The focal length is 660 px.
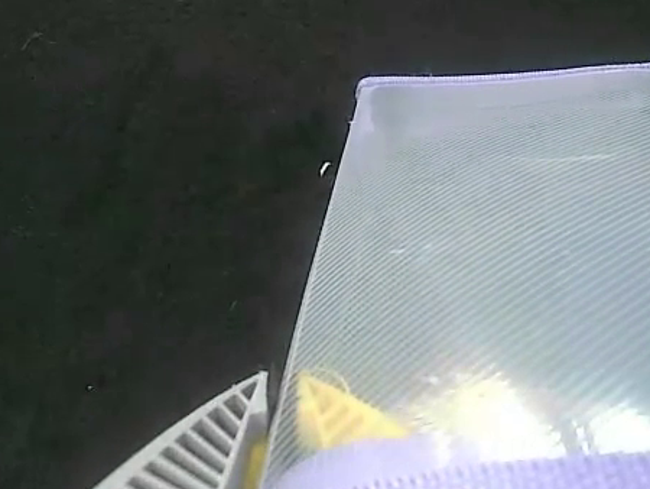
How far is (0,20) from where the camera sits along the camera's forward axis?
0.252 metres

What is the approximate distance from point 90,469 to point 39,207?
89 millimetres

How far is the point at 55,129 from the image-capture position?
0.781 ft

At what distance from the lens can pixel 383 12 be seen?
0.262m

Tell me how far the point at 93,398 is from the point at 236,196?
0.081 meters

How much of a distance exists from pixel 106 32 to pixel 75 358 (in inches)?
4.82

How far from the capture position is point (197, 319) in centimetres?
21.7

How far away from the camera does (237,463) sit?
94 millimetres

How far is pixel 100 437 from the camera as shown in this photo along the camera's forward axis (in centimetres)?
20.3

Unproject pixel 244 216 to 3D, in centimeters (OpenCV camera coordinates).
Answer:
(-2.8, -1.0, 23.1)

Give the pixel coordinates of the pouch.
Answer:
(549, 262)

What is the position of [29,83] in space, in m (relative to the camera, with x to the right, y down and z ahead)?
(-0.106, -0.058, 0.244)

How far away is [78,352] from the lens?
0.694 ft

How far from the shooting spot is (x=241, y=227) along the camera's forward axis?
0.229 m

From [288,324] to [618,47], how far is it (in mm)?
172
